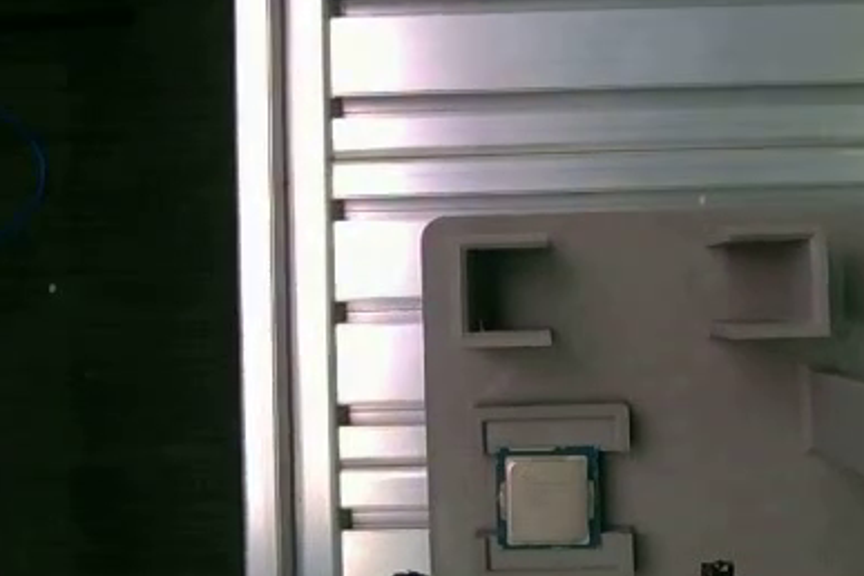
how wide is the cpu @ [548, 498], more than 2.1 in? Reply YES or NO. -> NO
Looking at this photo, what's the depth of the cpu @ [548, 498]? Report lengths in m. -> 0.319 m
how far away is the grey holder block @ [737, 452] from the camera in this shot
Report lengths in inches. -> 13.1 in
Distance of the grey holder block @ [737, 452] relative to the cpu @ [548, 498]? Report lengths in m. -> 0.075 m
